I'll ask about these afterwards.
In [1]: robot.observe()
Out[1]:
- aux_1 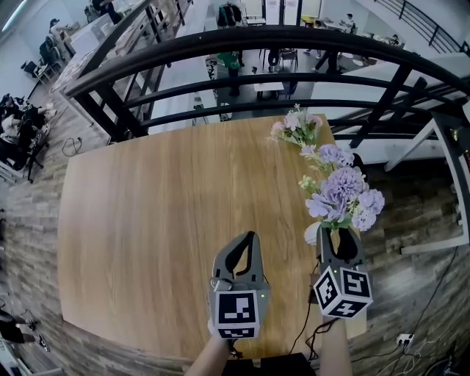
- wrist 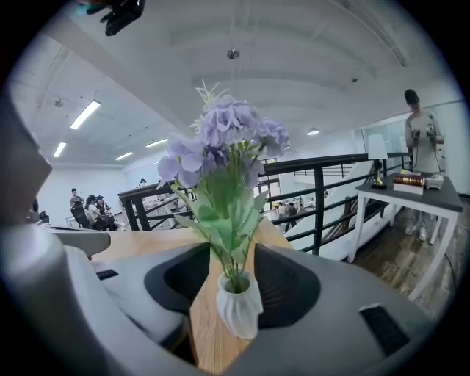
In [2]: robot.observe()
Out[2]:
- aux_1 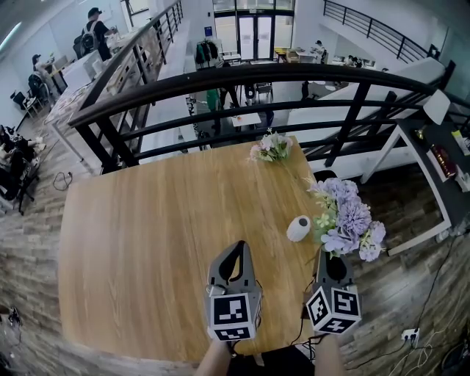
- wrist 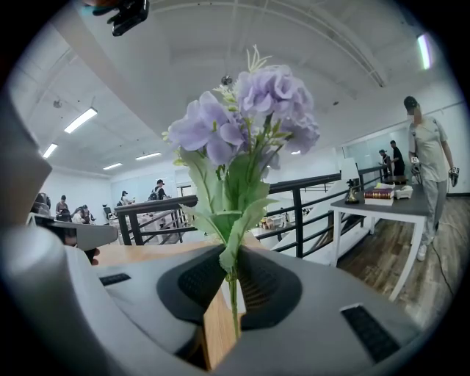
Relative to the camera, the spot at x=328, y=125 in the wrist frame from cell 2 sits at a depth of 359.3 cm.
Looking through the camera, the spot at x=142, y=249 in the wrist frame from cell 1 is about 35.0 cm away.
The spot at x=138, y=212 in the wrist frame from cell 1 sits 68.8 cm from the camera.
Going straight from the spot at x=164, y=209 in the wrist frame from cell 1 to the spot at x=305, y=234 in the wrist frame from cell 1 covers 179.7 cm.
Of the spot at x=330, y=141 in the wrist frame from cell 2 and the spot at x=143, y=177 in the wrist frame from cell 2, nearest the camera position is the spot at x=330, y=141 in the wrist frame from cell 2.
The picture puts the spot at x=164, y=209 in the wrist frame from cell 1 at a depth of 150.8 cm.
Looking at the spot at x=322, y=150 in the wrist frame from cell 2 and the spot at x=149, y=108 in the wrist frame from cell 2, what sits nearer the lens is the spot at x=149, y=108 in the wrist frame from cell 2.
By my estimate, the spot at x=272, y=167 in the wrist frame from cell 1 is 66.1 cm from the camera.
